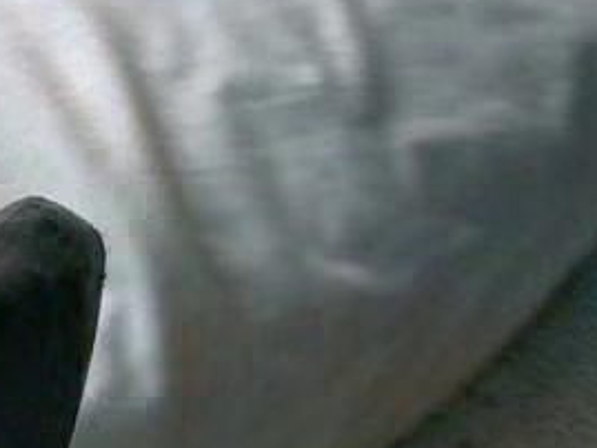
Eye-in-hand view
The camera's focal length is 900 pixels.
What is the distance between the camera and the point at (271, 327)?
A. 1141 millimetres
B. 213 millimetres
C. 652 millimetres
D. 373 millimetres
B.

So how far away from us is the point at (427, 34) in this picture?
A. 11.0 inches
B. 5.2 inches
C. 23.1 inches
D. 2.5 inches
A.

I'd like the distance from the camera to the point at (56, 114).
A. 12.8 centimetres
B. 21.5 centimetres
B.

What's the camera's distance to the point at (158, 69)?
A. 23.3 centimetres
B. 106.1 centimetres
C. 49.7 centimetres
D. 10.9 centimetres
A.

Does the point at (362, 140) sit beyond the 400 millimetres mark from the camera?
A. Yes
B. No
B.

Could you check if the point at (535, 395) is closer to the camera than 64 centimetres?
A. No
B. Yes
B.

